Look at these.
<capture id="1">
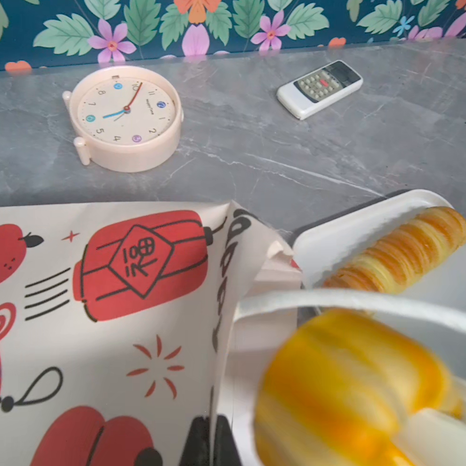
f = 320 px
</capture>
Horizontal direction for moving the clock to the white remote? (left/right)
right
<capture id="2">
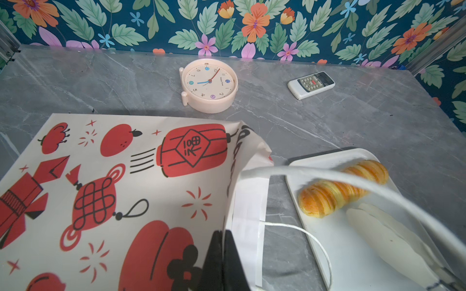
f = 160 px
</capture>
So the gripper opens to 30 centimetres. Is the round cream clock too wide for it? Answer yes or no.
no
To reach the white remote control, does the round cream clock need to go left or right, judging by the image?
right
